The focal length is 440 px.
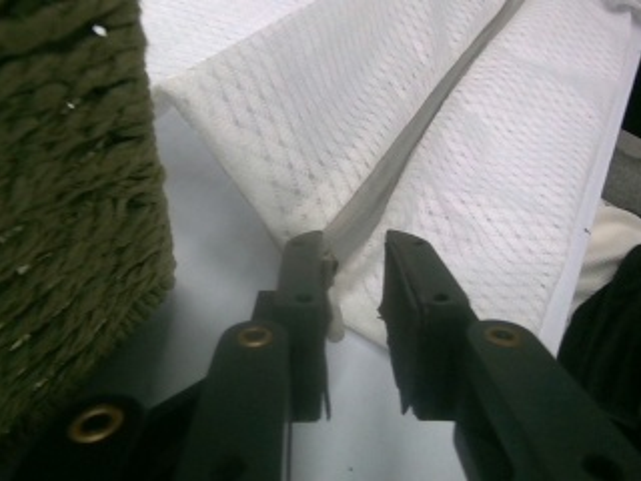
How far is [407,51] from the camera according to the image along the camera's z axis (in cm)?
22.0

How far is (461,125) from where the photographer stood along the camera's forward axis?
21.5 cm

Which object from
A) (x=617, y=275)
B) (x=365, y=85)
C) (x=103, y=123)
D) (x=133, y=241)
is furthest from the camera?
(x=617, y=275)

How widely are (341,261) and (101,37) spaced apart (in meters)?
0.106

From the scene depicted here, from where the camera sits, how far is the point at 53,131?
0.058 meters

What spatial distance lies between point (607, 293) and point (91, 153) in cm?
33.8

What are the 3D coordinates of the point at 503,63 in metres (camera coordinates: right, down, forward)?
(0.107, -0.104, 0.255)

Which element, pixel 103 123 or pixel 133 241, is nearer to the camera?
pixel 103 123

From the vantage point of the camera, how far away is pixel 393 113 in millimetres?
193

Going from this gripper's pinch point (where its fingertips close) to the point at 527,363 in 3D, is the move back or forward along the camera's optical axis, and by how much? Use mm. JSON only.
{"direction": "back", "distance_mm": 50}

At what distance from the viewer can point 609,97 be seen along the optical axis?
0.881ft

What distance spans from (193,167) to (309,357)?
0.114 metres

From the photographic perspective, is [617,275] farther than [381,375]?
Yes

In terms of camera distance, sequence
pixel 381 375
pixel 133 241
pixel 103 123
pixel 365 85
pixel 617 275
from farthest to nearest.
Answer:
pixel 617 275
pixel 365 85
pixel 381 375
pixel 133 241
pixel 103 123

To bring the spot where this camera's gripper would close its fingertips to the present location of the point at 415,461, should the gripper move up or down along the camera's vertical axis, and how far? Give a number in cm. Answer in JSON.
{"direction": "down", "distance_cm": 5.8}

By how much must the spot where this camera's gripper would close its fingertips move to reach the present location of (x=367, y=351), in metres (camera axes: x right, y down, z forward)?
(0.007, 0.030, 0.029)

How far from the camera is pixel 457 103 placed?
223 mm

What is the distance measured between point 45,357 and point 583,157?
0.824 feet

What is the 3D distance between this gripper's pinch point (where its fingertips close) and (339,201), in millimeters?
40

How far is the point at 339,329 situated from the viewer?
140mm

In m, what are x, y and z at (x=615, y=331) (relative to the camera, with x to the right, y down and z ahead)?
(0.190, 0.059, 0.281)

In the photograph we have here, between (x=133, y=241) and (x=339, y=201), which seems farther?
(x=339, y=201)

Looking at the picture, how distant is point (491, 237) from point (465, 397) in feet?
0.399

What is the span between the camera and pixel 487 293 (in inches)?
6.49

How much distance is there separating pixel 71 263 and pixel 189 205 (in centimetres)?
7.7

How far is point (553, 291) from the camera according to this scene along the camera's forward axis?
17.4 cm

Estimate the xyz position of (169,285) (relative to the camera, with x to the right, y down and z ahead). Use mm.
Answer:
(-45, 13, 129)
